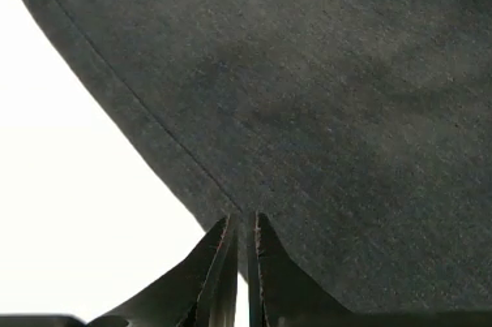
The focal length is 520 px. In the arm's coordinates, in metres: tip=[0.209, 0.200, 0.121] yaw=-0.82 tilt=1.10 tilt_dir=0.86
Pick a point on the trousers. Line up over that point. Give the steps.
Trousers: pixel (389, 64)
Going straight down, the gripper lands at: (290, 241)
Gap right in the picture: about 0.048 m
Gap up in the picture: about 0.076 m
Picture right, in the arm's axes = (cos(yaw), sin(yaw)) = (cos(-0.82), sin(-0.82)) = (0.682, -0.731)
Picture up, in the arm's axes = (-sin(yaw), cos(yaw)) = (0.731, 0.682)
Move = gap right * picture right + gap up * picture up = 0.048 * (0.682, -0.731) + 0.076 * (0.731, 0.682) = (0.088, 0.017) m
New position = tip + move = (0.209, 0.200) + (0.088, 0.017) = (0.297, 0.217) m
Length of the move = sqrt(0.088^2 + 0.017^2) = 0.090 m
Already lined up (within 0.02 m)? 0.090 >= 0.02, so no
